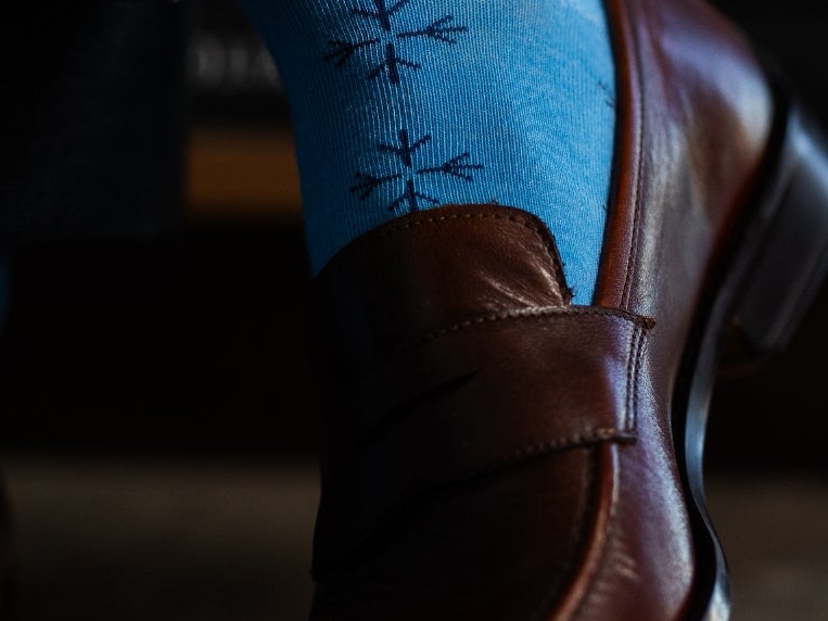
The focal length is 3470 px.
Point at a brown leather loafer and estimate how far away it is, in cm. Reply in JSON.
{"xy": [537, 474], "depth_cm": 67.1}
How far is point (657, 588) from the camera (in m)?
0.663
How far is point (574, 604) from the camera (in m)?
0.653
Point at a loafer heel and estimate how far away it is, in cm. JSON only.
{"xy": [789, 241], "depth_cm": 77.5}
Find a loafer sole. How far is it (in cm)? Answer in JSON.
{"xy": [717, 339], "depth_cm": 74.7}
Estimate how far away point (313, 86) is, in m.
0.739
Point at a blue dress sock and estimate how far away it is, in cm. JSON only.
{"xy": [444, 50], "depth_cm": 72.6}
